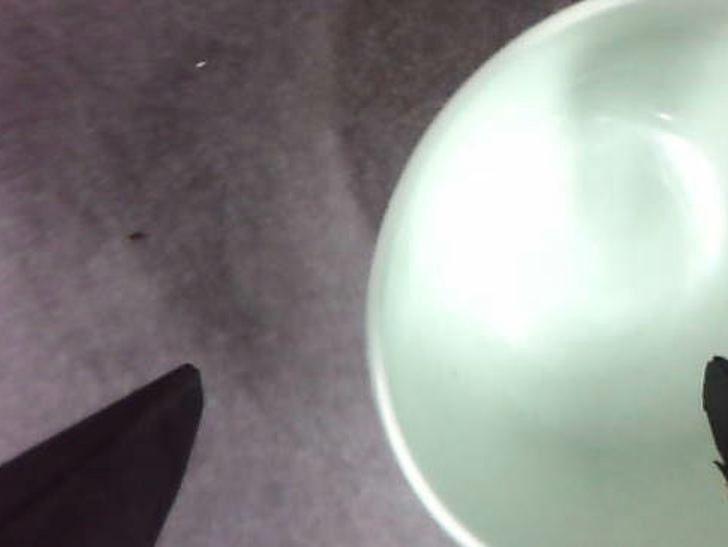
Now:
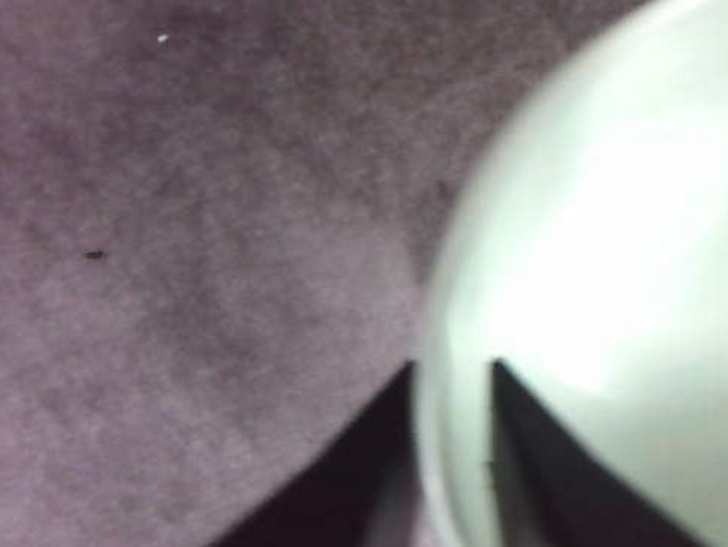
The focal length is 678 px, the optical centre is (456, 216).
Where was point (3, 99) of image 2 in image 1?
[74, 110]
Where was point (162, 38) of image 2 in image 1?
[200, 64]
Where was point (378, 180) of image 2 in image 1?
[364, 178]
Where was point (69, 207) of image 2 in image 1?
[119, 196]
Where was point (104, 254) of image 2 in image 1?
[144, 235]
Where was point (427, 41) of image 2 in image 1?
[404, 68]
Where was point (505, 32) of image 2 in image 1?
[464, 62]
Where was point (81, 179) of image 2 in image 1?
[130, 173]
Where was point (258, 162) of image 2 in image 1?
[270, 162]
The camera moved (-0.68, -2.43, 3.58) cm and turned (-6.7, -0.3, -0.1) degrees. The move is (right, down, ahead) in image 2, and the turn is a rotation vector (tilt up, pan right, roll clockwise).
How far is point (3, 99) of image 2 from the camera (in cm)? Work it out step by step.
In image 1: (74, 110)
Lens distortion: small
Corrected for the turn = (74, 110) rotated by (6.7, 0.3, 0.1) degrees = (69, 27)
Shift in y = 27 - 99 = -72 px
Pixels from centre = 27 - 216 = -189 px
Depth = (focal length · move down - pixels from centre · move ahead) / shift = (678 · (-2.43) - (-189) · 3.58) / (-72) = (-1647.54 - (-676.62)) / (-72) = -970.92 / (-72) = 13.5 cm
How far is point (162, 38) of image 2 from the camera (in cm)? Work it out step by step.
In image 1: (200, 64)
Lens distortion: small
Corrected for the turn = (200, 64) rotated by (6.7, 0.3, 0.1) degrees = (196, -22)
Shift in y = -22 - 38 = -60 px
Pixels from centre = -22 - 216 = -238 px
Depth = (focal length · move down - pixels from centre · move ahead) / shift = (678 · (-2.43) - (-238) · 3.58) / (-60) = (-1647.54 - (-852.04)) / (-60) = -795.5 / (-60) = 13.3 cm
